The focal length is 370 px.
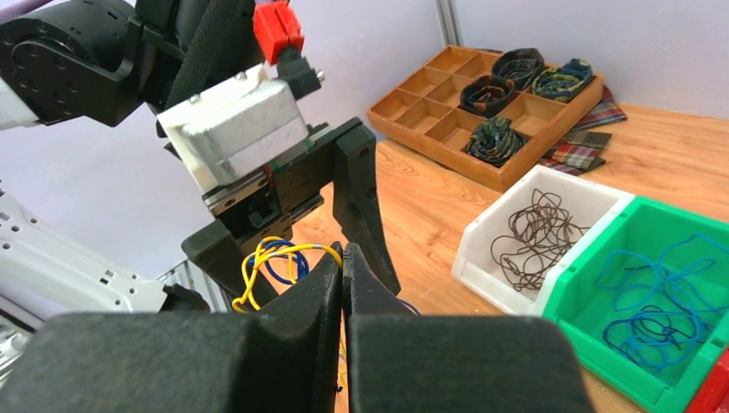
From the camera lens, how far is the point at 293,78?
0.144 meters

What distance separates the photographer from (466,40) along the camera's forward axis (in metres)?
0.859

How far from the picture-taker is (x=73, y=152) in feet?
1.963

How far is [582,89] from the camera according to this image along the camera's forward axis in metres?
0.597

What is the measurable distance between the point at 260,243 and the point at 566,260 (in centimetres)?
30.5

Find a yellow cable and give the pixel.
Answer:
(292, 253)

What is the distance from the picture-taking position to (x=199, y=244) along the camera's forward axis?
17.0cm

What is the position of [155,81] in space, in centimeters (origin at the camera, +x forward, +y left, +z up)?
(23.1, 13.0, 7.8)

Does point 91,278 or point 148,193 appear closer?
point 91,278

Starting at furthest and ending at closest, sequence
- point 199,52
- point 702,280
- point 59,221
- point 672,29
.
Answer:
1. point 59,221
2. point 672,29
3. point 702,280
4. point 199,52

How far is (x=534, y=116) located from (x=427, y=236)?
0.987ft

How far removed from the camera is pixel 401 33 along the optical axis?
0.810 metres

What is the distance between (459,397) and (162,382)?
24 mm

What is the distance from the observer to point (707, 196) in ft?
1.485

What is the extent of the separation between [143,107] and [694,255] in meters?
0.782

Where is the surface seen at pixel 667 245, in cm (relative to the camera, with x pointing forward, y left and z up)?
(38.5, -32.3, -4.3)

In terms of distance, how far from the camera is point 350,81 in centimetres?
79.2

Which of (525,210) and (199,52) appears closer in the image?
(199,52)
